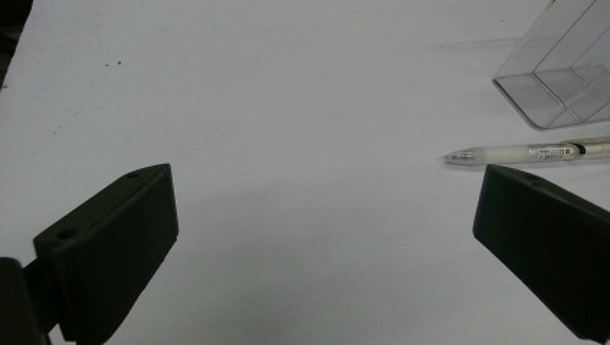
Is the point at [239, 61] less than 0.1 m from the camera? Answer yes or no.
no
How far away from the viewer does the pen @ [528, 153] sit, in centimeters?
about 20 cm
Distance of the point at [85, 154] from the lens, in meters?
about 0.17 m
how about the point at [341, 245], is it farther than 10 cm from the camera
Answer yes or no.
yes
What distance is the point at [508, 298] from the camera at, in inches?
about 6 in
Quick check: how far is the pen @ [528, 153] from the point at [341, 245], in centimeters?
about 14 cm
